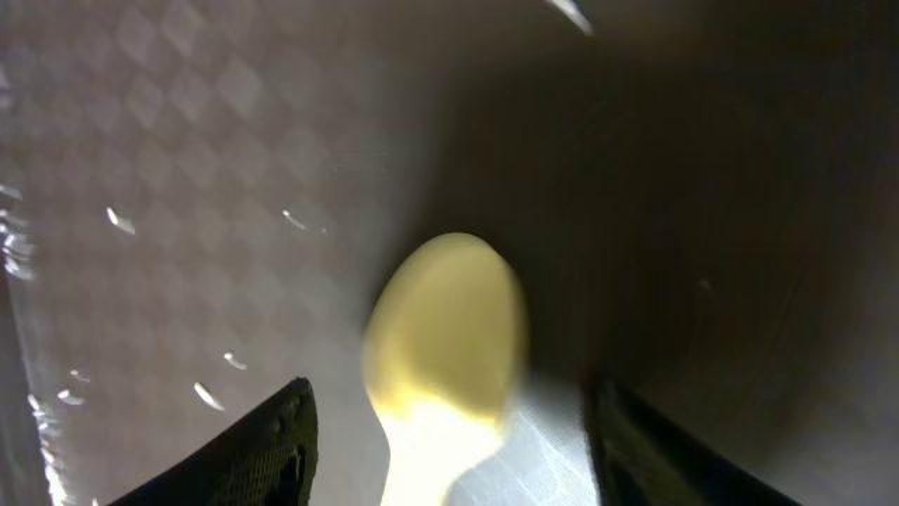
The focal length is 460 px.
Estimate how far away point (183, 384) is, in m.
0.141
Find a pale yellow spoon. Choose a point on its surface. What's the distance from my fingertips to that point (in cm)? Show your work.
Where the fingertips would meet: pixel (444, 418), depth ≈ 9.5 cm
Pale yellow spoon: pixel (444, 345), depth ≈ 9.8 cm
Forward = object depth - fingertip depth = 9.8 - 9.5 = 0.3 cm
Right of the fingertips ≈ 0.0 cm
Down from the fingertips ≈ -1.5 cm
Total distance = √(forward² + right² + down²) = √(0.3² + 0.0² + (-1.5)²) = 1.5 cm
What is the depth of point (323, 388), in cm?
12.1
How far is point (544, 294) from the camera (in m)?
0.096
